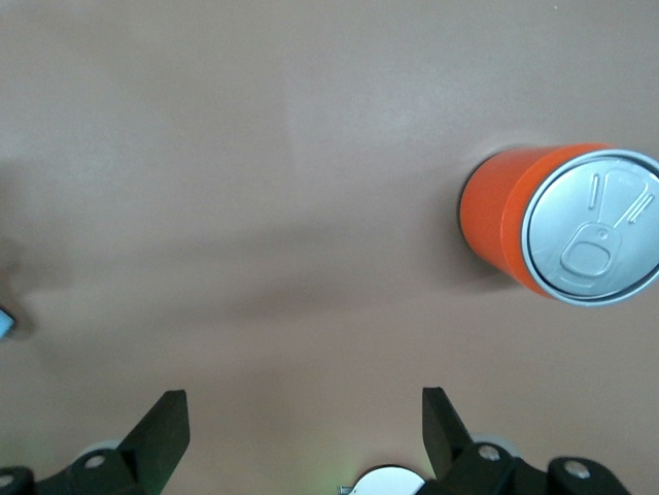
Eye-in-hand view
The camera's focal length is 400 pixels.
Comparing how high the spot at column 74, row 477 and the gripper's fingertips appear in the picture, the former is lower.
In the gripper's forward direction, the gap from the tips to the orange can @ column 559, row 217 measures 25.6 cm.
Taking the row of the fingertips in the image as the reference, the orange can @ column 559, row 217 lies above it.
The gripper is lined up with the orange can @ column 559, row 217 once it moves 25.1 cm to the right and 6.4 cm up.
